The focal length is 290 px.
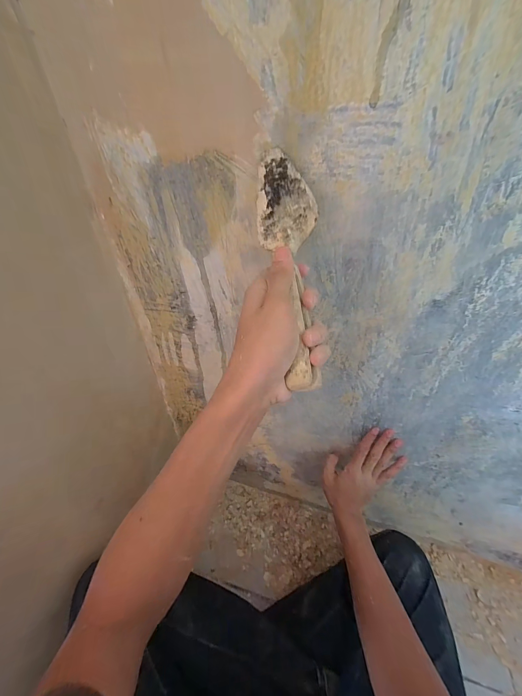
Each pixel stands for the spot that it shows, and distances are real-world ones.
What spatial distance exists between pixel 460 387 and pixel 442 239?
0.673 feet

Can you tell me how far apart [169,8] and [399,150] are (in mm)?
243

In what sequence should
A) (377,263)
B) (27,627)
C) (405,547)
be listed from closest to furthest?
1. (377,263)
2. (27,627)
3. (405,547)

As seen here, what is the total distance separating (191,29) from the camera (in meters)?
0.266

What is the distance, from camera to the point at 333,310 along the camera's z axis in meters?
0.386

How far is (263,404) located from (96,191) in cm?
37.7

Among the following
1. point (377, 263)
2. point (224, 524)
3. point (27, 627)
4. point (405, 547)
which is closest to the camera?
point (377, 263)

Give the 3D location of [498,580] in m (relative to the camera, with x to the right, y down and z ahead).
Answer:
(0.475, 0.465, 0.584)

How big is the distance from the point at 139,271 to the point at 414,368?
16.91 inches

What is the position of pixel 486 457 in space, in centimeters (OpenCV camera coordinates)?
(34.7, 16.8, 44.8)

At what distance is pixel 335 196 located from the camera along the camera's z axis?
0.308m

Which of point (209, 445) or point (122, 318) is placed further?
point (122, 318)

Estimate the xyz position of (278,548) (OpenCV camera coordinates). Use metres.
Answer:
(0.039, 0.445, 0.648)

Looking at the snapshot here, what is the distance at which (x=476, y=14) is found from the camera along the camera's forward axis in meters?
0.209

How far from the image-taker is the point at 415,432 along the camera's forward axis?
0.466m

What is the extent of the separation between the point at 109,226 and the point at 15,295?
0.500ft

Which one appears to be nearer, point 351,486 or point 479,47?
point 479,47

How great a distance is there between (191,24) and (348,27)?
14.1 centimetres

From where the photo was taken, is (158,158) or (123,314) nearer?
(158,158)

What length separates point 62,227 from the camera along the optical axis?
0.387m

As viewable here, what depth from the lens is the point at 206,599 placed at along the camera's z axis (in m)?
0.480

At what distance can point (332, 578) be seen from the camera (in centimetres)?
51.0

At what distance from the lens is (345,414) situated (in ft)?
1.615
